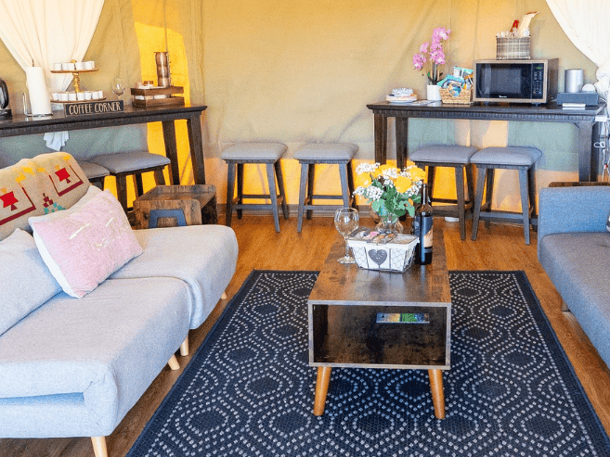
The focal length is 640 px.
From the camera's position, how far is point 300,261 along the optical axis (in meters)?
4.19

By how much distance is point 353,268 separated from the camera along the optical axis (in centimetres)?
273

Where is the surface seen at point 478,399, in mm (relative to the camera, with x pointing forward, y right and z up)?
(2516, 696, -681)

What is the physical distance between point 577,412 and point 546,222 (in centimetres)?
122

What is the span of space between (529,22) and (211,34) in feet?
8.28

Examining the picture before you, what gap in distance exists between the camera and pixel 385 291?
247 cm

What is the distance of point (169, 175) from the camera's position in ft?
17.1

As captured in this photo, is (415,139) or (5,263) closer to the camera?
(5,263)

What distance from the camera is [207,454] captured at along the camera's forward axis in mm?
2330

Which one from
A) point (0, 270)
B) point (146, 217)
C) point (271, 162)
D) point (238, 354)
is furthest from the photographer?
point (271, 162)

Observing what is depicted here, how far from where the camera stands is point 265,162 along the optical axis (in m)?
4.81

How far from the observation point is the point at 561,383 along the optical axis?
8.40 ft

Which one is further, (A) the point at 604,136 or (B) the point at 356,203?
(B) the point at 356,203

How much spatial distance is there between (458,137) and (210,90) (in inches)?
81.9

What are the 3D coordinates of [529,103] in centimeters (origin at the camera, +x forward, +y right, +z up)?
(424, 157, 87)

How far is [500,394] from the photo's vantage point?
253 centimetres

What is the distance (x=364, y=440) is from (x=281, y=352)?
0.78m

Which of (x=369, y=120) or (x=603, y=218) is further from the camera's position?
(x=369, y=120)

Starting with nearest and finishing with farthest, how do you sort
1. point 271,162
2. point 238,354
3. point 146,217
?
point 238,354 < point 146,217 < point 271,162

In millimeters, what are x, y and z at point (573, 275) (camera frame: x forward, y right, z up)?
(2733, 1198, -213)

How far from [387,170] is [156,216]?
71.1 inches

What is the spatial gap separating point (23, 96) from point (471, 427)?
4115 millimetres

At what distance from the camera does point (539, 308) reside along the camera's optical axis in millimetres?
3268
